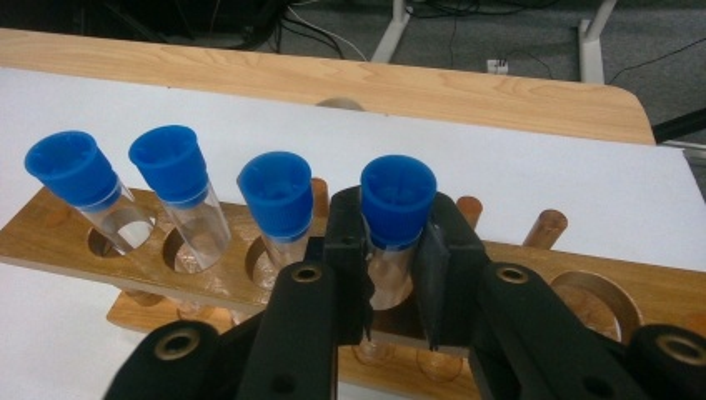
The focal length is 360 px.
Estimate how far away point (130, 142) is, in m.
0.283
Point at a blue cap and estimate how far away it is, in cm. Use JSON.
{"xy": [398, 180], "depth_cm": 7.9}
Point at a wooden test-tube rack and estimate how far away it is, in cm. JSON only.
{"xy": [50, 242], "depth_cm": 12.4}
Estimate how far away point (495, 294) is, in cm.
6.4
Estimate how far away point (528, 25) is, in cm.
149.9
